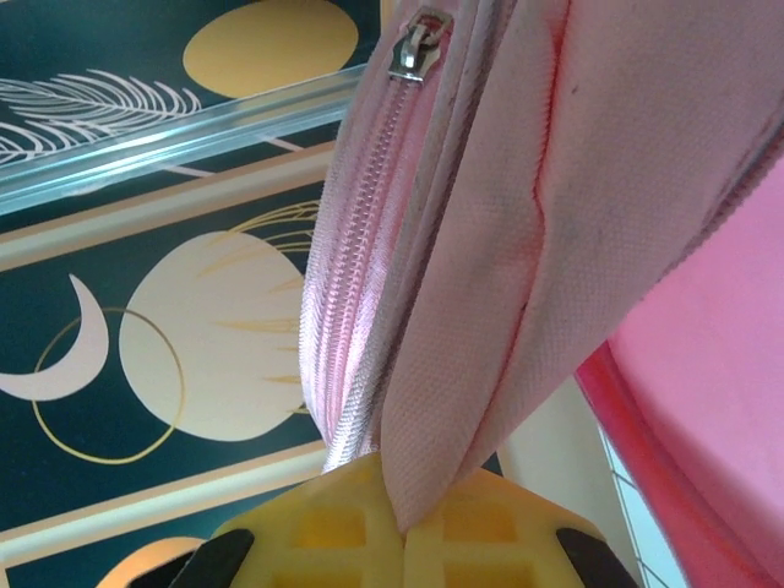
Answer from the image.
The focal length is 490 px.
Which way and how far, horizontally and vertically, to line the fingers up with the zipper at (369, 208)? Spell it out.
Left one centimetre, up four centimetres.
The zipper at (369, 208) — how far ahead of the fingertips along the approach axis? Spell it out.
Four centimetres.
